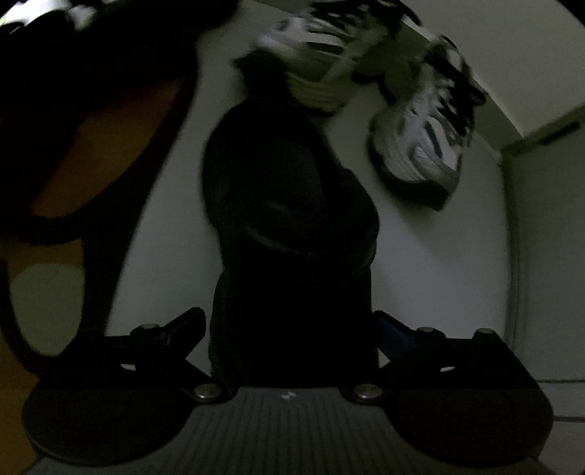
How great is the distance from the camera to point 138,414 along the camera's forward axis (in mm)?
45

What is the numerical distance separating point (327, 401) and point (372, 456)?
0.018m

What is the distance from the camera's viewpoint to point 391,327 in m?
0.104

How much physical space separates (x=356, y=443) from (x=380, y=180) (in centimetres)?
25.8

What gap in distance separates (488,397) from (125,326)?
20.2 cm

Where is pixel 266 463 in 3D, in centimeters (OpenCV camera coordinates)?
(-0.5, 3.8, 3.8)

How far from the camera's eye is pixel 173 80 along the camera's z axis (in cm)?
21.1

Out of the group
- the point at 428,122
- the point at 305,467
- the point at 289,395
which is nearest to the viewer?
the point at 305,467

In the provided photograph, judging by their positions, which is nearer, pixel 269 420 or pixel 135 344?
pixel 269 420

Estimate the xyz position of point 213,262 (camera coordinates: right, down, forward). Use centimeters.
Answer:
(-6.5, 0.9, 20.5)

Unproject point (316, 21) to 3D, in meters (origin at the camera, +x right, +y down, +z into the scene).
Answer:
(0.018, -0.206, 0.180)

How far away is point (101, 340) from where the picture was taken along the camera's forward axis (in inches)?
2.80

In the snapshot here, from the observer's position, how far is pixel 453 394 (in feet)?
0.170

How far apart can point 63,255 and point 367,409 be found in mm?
211

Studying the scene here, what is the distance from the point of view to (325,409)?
0.173 ft

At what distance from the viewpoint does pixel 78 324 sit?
0.141 metres

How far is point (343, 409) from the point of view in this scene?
5.2 centimetres

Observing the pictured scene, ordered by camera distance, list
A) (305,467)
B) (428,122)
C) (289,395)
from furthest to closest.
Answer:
(428,122), (289,395), (305,467)

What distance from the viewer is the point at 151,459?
0.033 meters

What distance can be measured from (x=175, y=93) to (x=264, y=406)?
26.7 cm

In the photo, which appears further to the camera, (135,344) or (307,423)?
(135,344)

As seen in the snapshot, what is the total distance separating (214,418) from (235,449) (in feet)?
0.034

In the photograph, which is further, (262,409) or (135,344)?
(135,344)
